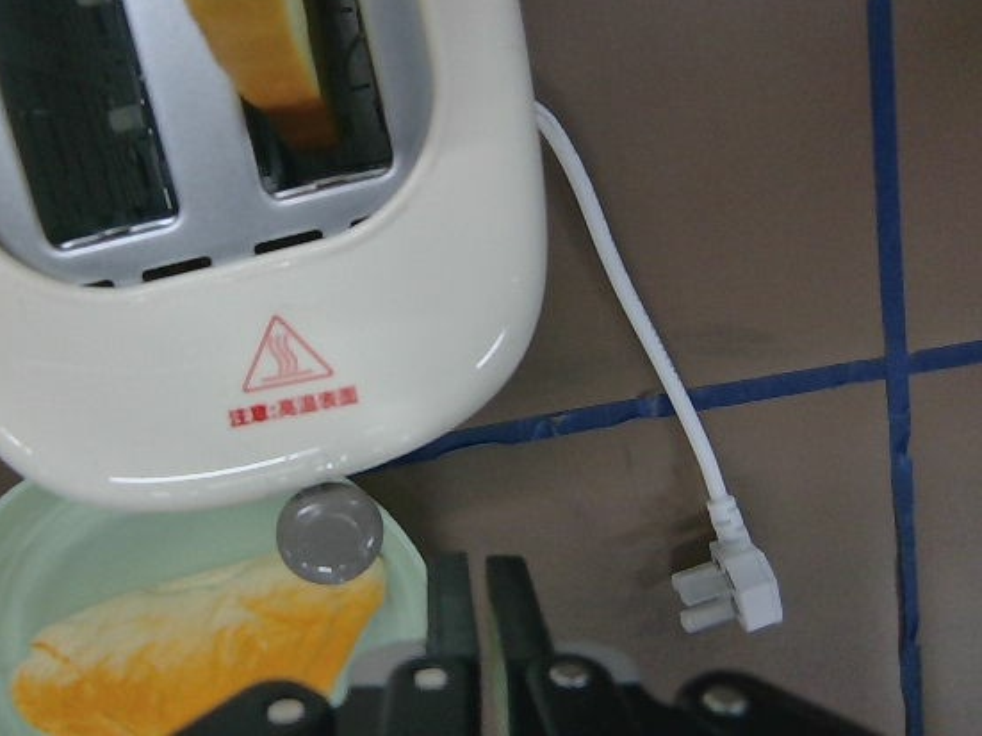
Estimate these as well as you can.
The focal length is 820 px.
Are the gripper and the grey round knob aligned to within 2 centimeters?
No
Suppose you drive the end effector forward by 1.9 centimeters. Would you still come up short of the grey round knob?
Yes
